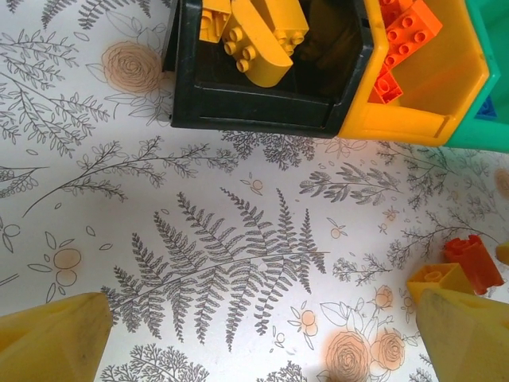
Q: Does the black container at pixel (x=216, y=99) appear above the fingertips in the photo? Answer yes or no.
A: yes
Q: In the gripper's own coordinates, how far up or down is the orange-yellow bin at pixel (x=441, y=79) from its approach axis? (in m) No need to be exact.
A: 0.04 m up
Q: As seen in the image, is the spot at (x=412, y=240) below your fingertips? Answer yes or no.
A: no
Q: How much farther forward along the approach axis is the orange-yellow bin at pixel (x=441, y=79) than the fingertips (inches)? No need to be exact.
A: about 9 in
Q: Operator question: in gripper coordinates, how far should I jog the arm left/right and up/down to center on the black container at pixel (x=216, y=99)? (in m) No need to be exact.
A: 0.03 m to the left and 0.04 m up
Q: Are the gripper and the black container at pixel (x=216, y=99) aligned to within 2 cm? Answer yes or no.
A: no
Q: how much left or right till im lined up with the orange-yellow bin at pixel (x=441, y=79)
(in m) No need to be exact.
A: 0.16 m to the right
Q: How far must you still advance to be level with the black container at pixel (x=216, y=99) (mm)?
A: about 114 mm
